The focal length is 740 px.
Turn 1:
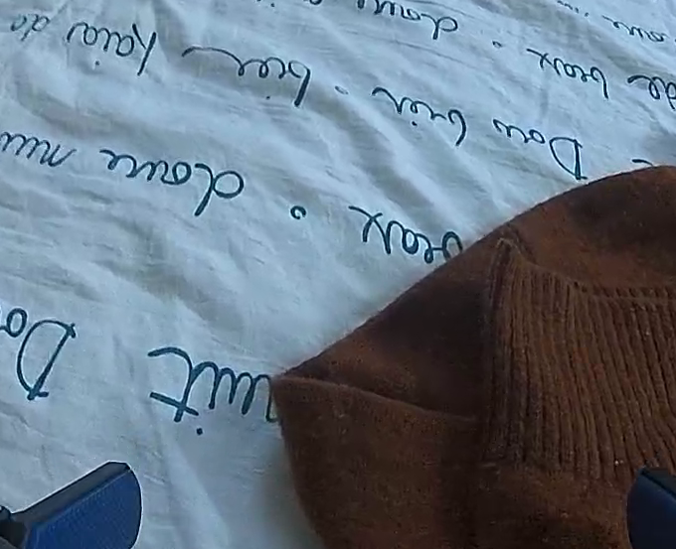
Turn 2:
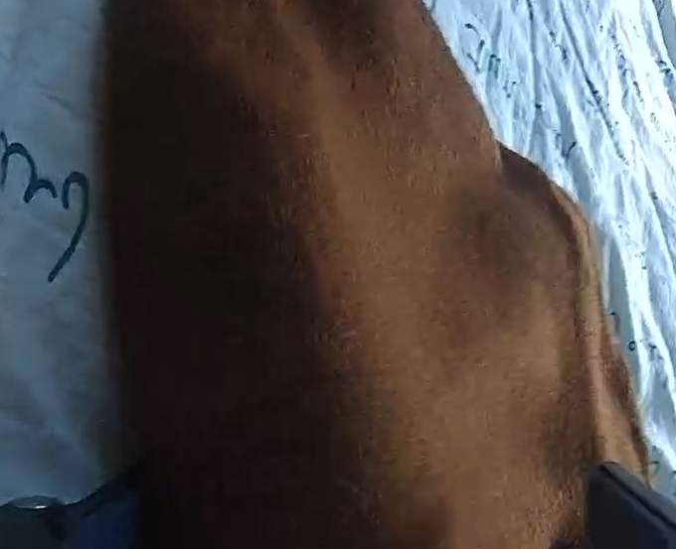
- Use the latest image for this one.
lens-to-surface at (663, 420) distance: 15.6 in
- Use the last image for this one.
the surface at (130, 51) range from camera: 5.1 in
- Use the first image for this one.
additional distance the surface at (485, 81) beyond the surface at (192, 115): 1.7 in
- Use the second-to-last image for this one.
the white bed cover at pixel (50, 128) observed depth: 9.2 in
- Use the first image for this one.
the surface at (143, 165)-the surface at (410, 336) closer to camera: The surface at (410, 336)
